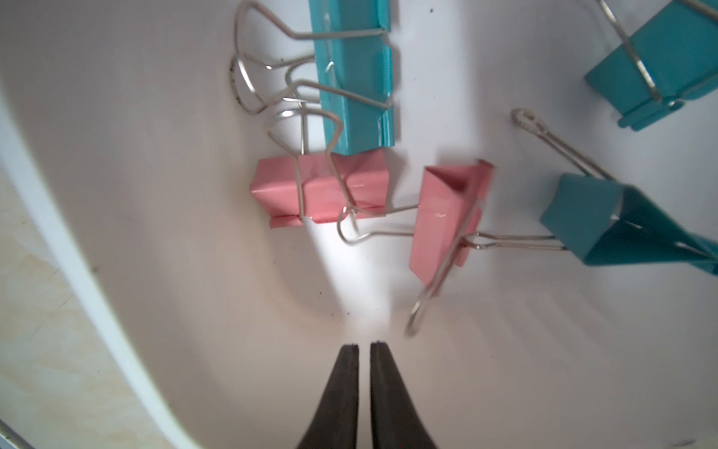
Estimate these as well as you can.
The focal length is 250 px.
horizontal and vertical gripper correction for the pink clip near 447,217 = 3.2 centimeters right and 4.6 centimeters up
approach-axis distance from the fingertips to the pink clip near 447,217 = 2.4 centimeters
